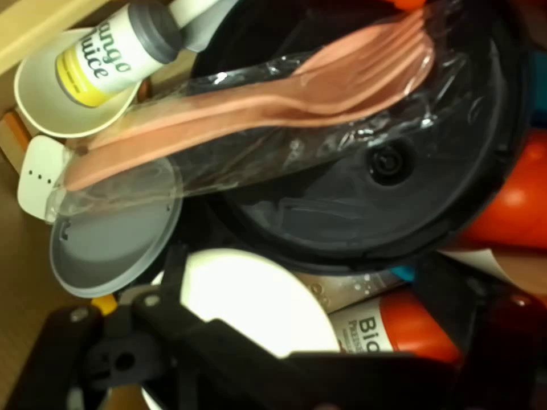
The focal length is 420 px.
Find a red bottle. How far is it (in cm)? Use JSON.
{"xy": [530, 218], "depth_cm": 13.3}
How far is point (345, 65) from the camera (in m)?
0.14
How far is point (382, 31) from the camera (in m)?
0.14
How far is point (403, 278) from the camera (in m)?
0.17
